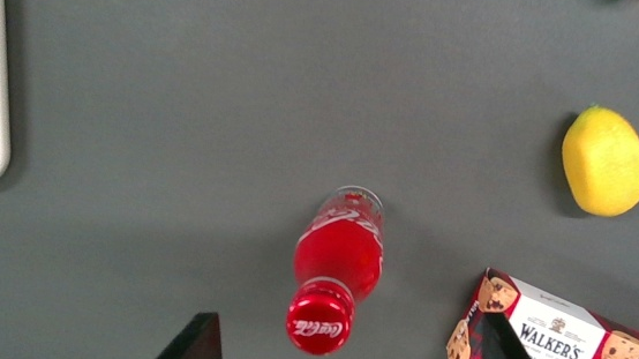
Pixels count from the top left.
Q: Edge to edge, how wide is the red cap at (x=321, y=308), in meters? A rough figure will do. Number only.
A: 0.03
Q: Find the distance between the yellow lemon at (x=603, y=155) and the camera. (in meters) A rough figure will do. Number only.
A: 0.31
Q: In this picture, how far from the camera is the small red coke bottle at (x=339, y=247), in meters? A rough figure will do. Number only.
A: 0.24
